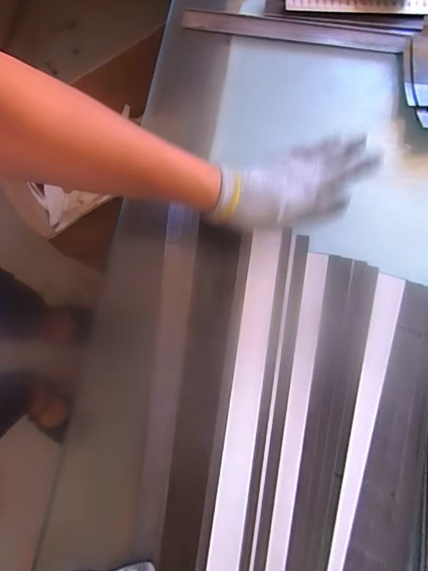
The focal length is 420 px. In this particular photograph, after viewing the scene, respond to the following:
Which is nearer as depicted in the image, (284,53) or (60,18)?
(284,53)

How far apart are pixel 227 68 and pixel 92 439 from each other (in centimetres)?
98.3

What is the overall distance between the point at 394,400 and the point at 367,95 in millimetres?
350

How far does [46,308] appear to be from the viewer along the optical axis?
4.140ft

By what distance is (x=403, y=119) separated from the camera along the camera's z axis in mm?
502

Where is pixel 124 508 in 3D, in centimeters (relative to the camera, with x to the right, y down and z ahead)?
(-21.3, 49.9, 108.4)

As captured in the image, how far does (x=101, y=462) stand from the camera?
1.128 metres

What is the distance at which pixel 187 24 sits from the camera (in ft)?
1.598

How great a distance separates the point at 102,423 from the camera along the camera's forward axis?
1154mm

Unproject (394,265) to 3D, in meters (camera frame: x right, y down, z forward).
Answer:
(0.213, -0.030, 0.512)

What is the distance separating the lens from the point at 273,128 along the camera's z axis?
484 mm

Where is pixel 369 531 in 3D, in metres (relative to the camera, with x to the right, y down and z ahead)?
(0.142, 0.219, 0.447)

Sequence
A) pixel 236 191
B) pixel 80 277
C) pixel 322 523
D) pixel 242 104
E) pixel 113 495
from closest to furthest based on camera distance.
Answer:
pixel 236 191 → pixel 322 523 → pixel 242 104 → pixel 113 495 → pixel 80 277

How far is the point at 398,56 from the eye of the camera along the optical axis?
0.509 m

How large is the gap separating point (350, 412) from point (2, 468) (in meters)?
1.031

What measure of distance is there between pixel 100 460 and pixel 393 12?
1126 mm

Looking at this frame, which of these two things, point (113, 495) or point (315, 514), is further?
point (113, 495)

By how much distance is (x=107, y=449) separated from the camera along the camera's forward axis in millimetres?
1136

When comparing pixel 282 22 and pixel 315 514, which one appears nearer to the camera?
pixel 315 514

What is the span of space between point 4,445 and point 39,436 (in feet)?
0.296

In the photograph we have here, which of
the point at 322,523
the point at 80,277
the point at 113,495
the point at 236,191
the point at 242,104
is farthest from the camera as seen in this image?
the point at 80,277

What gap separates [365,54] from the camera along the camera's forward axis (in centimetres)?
50.6

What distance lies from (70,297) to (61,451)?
0.402 m
